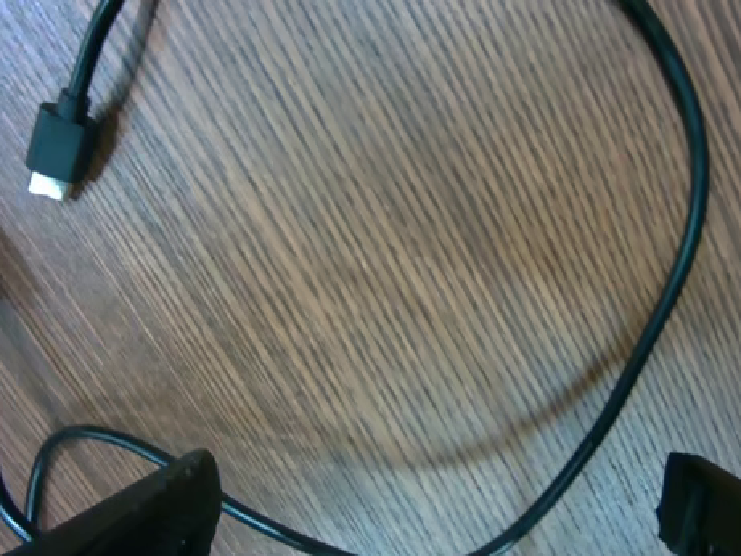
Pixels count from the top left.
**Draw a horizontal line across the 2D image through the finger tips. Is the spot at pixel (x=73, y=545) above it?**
no

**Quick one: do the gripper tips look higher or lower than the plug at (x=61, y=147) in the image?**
lower

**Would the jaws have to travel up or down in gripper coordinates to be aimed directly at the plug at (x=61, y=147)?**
up

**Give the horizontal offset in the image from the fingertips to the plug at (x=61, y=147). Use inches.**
left 3.4 in

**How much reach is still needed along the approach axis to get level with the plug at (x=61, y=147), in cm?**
4.6 cm

